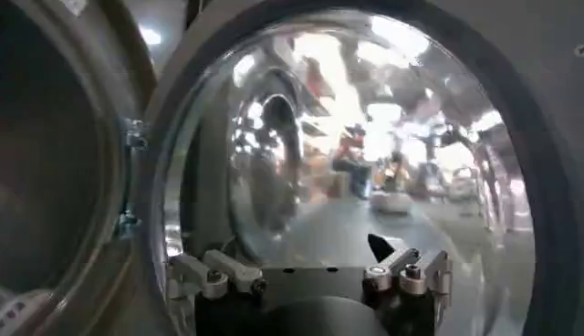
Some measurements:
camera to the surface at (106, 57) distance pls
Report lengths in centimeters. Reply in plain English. The depth of the surface at (106, 57) is 38.1 centimeters.
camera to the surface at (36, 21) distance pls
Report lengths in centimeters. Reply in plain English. The depth of the surface at (36, 21) is 31.7 centimeters.
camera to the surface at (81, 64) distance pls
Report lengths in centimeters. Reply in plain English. The depth of the surface at (81, 64) is 35.6 centimeters.
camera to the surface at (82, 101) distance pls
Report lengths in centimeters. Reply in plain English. The depth of the surface at (82, 101) is 37.2 centimeters.
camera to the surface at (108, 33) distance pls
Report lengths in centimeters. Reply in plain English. The depth of the surface at (108, 33) is 37.9 centimeters.
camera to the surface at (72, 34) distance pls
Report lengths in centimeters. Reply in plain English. The depth of the surface at (72, 34) is 34.2 centimeters.
